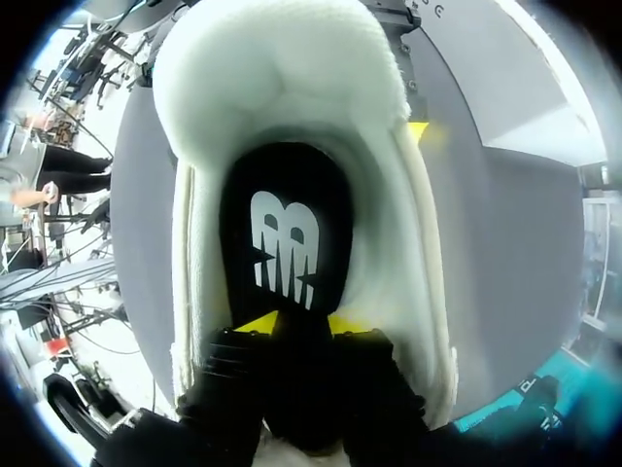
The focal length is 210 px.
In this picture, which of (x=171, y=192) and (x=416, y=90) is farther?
(x=171, y=192)

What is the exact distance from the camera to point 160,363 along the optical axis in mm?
165

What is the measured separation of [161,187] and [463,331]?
28.3 cm

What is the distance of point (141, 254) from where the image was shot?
154 mm

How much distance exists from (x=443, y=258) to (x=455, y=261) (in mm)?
11

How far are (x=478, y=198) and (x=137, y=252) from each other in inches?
11.93

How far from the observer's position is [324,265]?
0.117 metres

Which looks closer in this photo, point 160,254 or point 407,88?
point 407,88

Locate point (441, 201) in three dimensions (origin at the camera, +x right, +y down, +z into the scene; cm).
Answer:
(9.3, -2.3, 11.5)

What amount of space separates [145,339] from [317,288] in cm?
22.1

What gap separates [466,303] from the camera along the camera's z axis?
11.5 cm

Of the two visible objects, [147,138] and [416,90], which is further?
[147,138]

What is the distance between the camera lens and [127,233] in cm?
15.7

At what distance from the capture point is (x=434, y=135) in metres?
0.112

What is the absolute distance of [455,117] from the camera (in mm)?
107

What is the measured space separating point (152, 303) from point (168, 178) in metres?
0.122

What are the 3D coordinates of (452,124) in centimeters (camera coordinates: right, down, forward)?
(11.3, -8.5, 10.8)

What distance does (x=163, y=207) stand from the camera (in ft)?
0.478

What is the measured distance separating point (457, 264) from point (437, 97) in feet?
0.423

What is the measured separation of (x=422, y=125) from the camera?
4.43 inches

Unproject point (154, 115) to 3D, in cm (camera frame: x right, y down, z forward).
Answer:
(-15.9, -12.8, 14.5)
